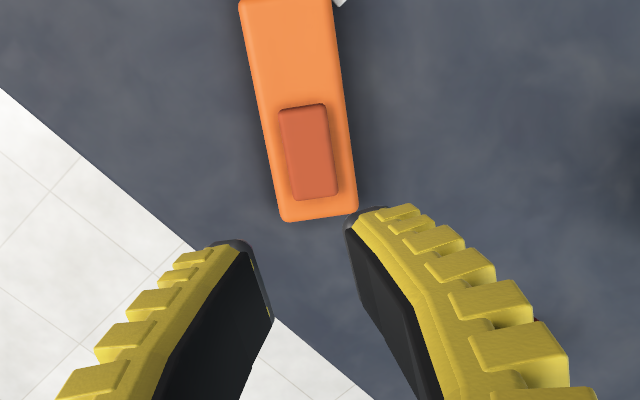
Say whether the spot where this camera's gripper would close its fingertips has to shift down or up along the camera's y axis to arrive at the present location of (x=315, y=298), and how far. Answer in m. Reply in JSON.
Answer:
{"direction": "down", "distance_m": 0.041}

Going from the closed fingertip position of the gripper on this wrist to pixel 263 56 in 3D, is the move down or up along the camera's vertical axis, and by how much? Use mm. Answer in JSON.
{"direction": "up", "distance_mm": 92}

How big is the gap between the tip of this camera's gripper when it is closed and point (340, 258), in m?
0.17

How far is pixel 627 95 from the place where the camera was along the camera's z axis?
27.2 cm

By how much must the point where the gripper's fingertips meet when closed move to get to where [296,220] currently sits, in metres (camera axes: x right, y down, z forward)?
(-0.010, -0.010, 0.139)

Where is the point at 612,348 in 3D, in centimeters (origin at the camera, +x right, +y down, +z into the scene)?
(19.7, 10.0, 33.4)

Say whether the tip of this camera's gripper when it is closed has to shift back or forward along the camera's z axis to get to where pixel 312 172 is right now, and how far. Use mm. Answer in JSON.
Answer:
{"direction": "forward", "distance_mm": 121}

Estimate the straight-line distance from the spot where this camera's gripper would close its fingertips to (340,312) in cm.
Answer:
18.9

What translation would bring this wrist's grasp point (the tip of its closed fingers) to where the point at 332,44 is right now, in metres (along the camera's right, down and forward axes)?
(0.010, -0.097, 0.103)

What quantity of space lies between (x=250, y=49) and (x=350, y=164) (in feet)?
0.26

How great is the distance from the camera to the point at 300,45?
24.2 cm

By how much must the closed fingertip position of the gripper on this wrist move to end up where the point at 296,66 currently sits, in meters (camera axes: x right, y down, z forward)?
(-0.008, -0.087, 0.107)

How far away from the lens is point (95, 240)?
46.38 inches

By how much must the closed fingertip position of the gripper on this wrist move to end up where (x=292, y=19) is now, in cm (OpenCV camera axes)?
(-1.0, -10.8, 9.8)

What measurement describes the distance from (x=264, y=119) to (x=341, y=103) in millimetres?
40

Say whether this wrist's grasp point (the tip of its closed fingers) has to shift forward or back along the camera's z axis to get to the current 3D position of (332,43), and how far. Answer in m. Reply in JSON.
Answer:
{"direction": "forward", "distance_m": 0.103}

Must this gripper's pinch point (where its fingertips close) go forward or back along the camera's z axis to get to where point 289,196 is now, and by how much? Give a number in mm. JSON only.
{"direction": "forward", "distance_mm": 132}

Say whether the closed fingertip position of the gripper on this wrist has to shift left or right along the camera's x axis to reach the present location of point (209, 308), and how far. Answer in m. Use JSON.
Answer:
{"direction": "left", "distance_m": 0.021}

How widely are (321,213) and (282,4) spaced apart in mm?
109

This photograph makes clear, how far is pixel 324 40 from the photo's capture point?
241 millimetres
